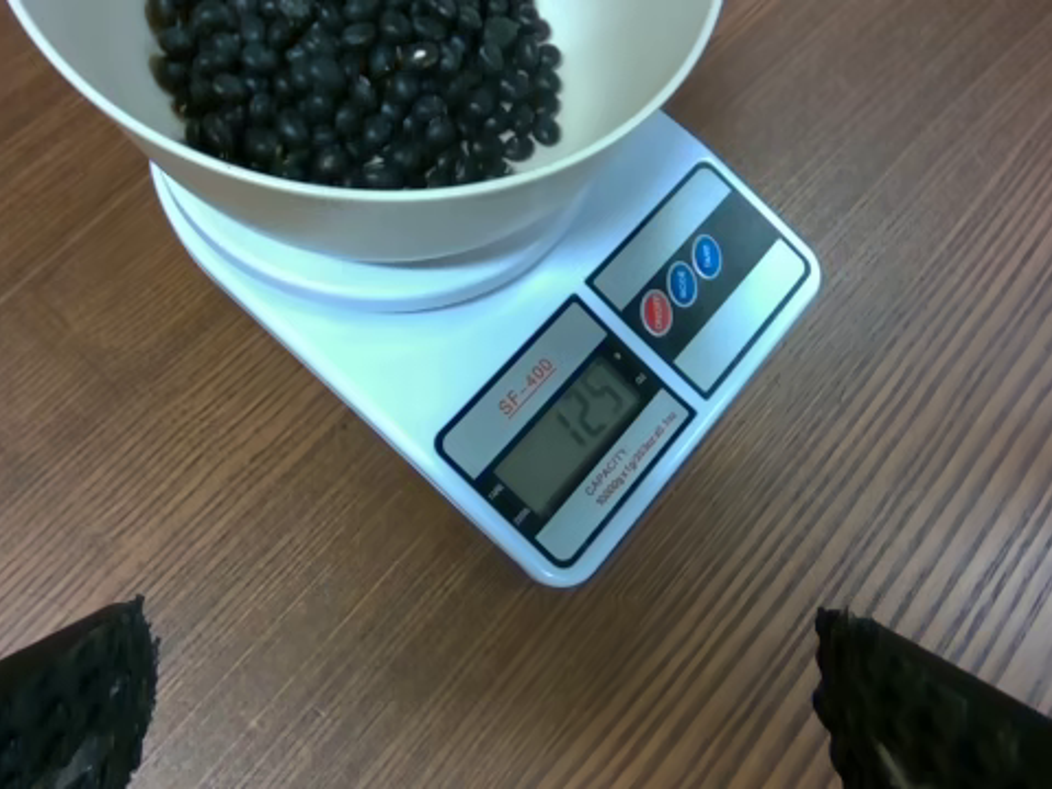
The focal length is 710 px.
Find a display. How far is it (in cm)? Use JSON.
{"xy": [584, 419], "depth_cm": 22.2}
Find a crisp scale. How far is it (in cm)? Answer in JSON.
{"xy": [546, 358], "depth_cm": 22.3}
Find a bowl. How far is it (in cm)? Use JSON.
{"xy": [634, 42], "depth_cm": 20.3}
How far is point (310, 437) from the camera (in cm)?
23.0
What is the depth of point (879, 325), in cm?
26.9
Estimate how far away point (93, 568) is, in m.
0.21
